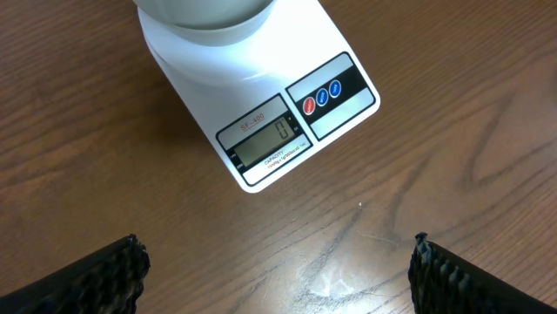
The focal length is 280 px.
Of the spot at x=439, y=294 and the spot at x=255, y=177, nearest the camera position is the spot at x=439, y=294.
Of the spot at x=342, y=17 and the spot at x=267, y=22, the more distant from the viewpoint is the spot at x=342, y=17.
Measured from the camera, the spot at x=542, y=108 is 29 centimeters away.
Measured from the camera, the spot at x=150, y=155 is 26 centimeters away.
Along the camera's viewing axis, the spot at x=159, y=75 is 26 centimeters out.
